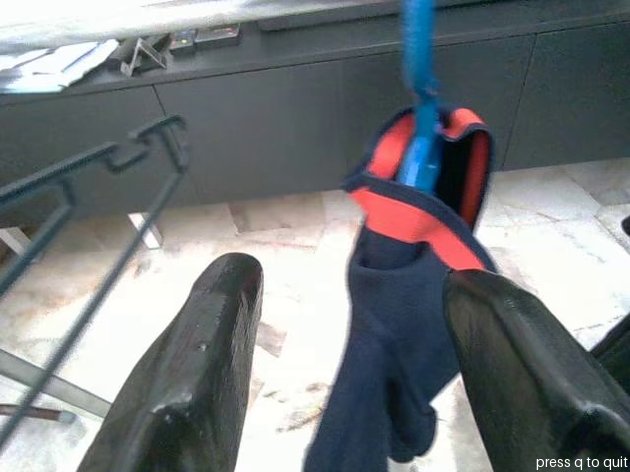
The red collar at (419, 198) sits 5.8in from the camera.
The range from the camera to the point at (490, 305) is 3.1in.
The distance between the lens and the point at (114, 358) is 39.0in.
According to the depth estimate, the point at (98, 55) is 33.7in from the camera.
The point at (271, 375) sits 36.3in from the camera.
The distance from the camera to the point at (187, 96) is 33.0in.
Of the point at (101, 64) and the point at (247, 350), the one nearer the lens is the point at (247, 350).
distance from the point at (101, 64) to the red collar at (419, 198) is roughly 37.3in
